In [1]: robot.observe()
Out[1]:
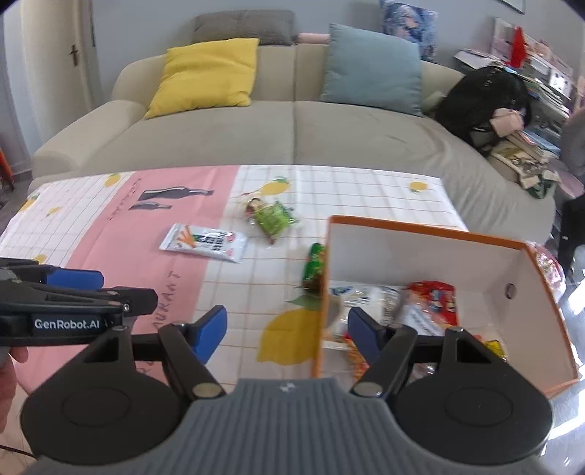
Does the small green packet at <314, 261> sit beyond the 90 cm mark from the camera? nope
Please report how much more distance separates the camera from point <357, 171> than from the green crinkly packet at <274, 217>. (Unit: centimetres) about 18.7 cm
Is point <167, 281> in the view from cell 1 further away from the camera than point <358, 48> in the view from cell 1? nope
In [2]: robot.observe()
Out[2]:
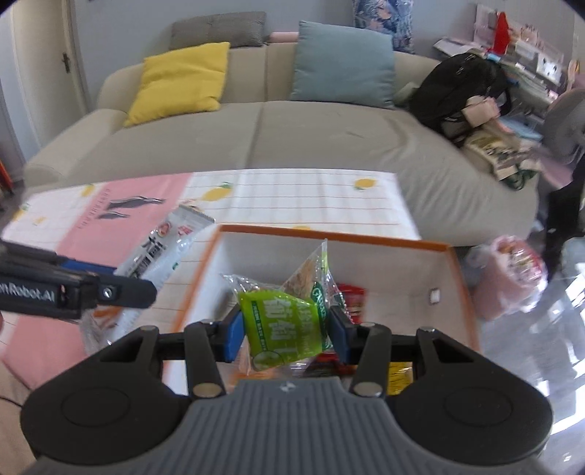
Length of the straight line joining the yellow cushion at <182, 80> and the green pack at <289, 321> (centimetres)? about 118.8 cm
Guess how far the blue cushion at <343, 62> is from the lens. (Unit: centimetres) about 94.4 cm
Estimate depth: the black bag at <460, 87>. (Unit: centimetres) about 72.8 cm
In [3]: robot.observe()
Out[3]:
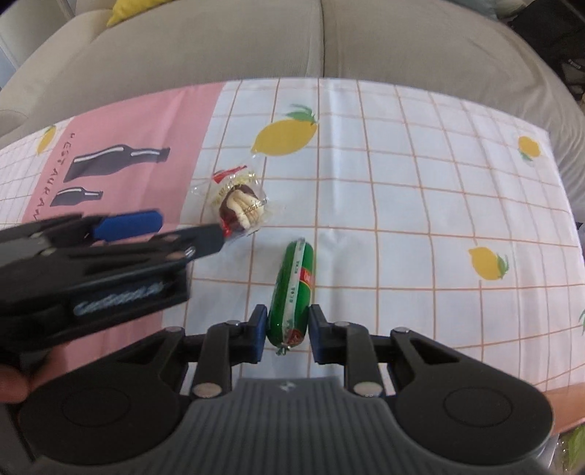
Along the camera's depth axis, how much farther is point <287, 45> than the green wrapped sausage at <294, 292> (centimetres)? about 20.1 cm
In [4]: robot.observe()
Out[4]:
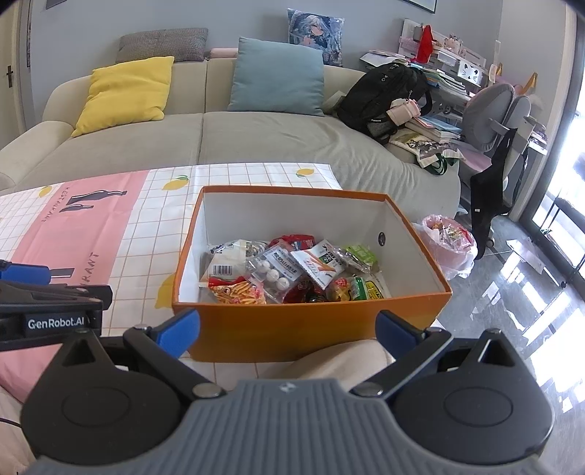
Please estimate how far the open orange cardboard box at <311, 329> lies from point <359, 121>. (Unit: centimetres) about 105.2 cm
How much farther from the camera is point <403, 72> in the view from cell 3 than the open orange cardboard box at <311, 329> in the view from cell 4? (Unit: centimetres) 4.2 cm
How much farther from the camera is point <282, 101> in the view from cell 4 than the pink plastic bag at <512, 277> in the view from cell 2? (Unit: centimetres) 53.0 cm
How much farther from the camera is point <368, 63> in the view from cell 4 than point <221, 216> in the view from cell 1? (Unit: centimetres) 82.5 cm
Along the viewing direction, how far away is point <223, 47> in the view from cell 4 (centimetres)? about 118.0 cm
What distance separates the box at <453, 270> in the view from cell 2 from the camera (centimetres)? about 28.5 cm
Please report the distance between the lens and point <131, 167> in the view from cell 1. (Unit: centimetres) about 65.5 cm
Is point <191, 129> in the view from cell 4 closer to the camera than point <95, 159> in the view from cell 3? nope
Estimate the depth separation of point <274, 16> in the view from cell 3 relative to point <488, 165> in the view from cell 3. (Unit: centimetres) about 13.4 cm
